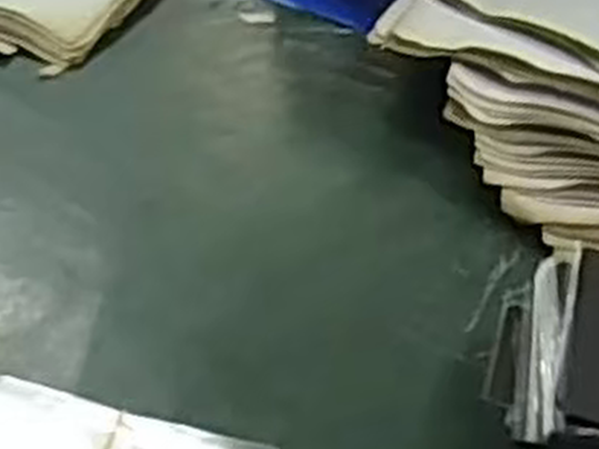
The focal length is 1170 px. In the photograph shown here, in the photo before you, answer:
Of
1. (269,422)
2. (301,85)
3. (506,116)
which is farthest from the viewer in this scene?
(301,85)

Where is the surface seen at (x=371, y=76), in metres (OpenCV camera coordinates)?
(0.041, -0.085, 0.669)

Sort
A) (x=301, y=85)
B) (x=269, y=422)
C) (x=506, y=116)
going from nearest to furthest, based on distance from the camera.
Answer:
(x=269, y=422)
(x=506, y=116)
(x=301, y=85)

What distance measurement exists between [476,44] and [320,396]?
9.40 inches

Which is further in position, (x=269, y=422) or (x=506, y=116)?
(x=506, y=116)

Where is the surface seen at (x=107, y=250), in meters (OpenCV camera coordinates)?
(-0.086, 0.011, 0.526)

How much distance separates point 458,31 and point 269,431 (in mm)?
275

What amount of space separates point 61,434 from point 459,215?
0.240 m

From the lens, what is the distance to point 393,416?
473mm

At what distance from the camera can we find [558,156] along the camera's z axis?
58.2 centimetres

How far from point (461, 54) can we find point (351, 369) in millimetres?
208

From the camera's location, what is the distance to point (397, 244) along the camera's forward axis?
55.2 cm

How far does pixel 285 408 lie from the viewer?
0.468 metres

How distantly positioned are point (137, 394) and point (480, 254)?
0.187m

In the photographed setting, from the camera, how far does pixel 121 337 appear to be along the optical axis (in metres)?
0.487

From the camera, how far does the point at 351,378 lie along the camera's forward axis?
1.585 ft

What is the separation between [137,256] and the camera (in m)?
0.524

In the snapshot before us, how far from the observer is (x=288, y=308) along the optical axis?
1.661 ft

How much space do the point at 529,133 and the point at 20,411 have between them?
0.948ft

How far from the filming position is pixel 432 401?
0.481 metres

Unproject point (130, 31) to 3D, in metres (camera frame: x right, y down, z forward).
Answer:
(-0.098, -0.112, 0.672)
